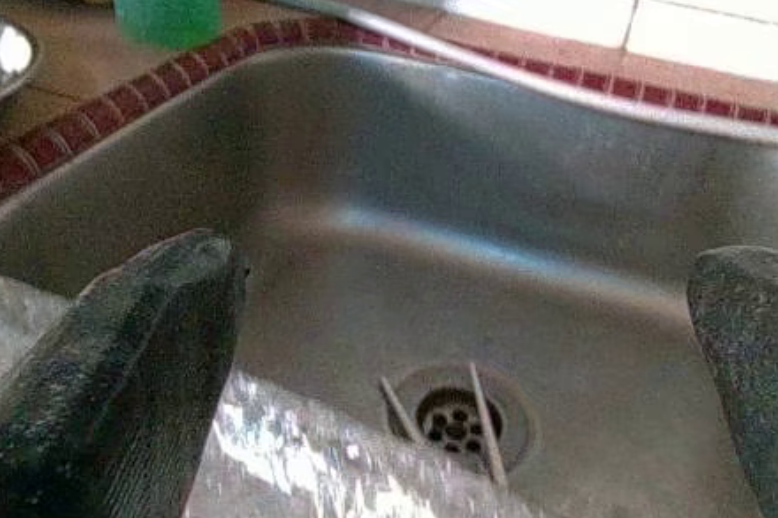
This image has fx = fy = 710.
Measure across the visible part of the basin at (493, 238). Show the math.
Actual size ~ 21.8 cm
Opposite edges: (420, 425), (549, 96)
Size in the image = sqrt((549 - 420)**2 + (425 - 96)**2) = 353 px
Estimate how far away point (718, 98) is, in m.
0.448
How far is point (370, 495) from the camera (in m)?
0.151
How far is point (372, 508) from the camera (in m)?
0.149
